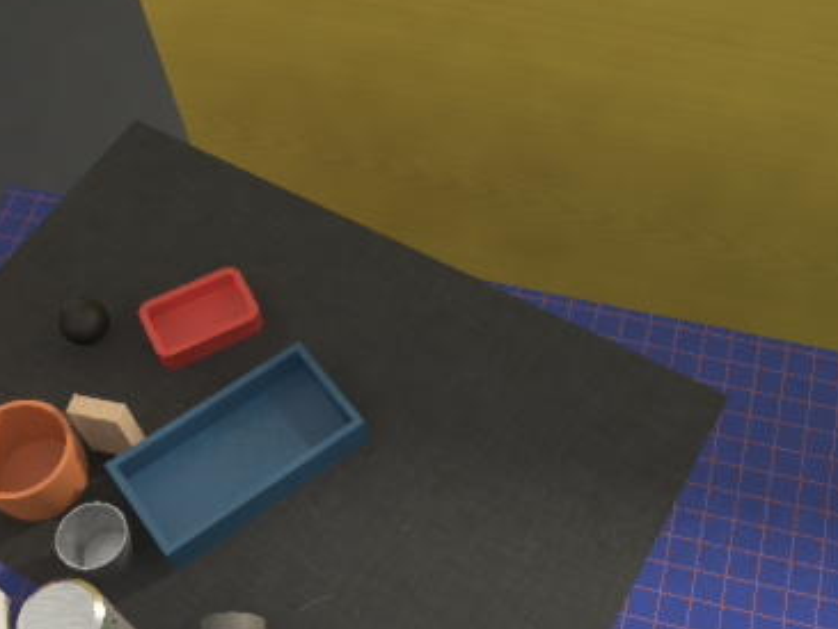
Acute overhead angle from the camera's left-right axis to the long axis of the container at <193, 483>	36 deg
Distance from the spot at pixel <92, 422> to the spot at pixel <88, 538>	3.5 in
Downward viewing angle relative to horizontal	58 deg
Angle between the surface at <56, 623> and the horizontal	0 deg
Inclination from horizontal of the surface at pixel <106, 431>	89 deg
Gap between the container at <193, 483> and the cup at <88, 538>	0.4 in
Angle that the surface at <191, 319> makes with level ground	0 deg
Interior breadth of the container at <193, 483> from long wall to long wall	3.1 in
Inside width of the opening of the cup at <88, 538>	1.9 in
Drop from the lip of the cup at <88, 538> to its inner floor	1.6 in
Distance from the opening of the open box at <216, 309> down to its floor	0.6 in
